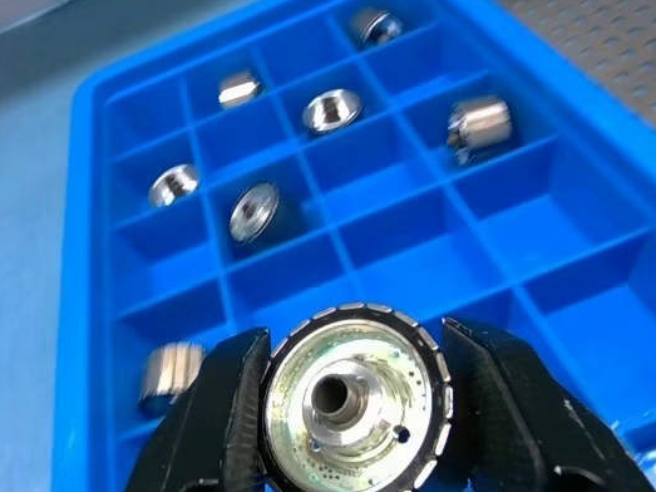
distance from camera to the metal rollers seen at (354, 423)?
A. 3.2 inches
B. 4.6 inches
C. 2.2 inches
A
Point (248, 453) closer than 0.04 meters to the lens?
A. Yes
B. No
B
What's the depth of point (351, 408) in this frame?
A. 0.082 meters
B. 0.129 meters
A
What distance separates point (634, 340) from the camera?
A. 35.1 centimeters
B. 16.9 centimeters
B
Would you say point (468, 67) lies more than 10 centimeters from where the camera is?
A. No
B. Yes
B
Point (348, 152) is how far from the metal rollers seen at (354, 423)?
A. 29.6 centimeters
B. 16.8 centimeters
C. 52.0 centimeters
B
